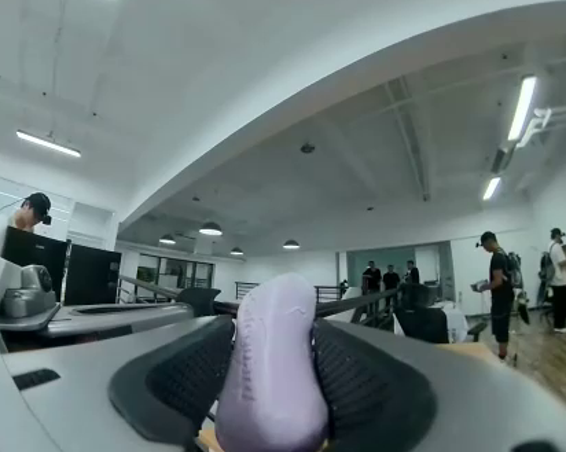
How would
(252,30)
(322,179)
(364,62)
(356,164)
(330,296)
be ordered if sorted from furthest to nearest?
(330,296)
(322,179)
(356,164)
(252,30)
(364,62)

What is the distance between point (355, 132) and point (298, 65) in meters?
2.564

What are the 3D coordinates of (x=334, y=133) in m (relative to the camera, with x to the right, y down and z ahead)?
(0.921, -1.617, 3.403)

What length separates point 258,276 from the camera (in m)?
7.400

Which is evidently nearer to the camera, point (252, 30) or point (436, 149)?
point (252, 30)

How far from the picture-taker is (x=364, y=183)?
16.469 ft

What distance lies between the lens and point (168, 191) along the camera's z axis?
237.5cm

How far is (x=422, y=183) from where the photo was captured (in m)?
4.536

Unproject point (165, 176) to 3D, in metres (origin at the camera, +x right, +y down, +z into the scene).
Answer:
(-1.438, -0.604, 2.261)

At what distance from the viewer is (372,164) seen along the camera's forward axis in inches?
164.69

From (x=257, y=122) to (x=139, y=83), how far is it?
266.5 centimetres

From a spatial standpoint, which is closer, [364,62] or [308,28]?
[364,62]

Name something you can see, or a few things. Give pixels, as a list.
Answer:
- soap (274,378)

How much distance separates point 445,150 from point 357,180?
2.089 meters

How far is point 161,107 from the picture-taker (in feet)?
9.251

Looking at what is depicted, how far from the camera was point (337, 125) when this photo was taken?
10.513 ft

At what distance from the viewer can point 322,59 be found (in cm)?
97.8

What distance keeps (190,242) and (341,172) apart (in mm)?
5408
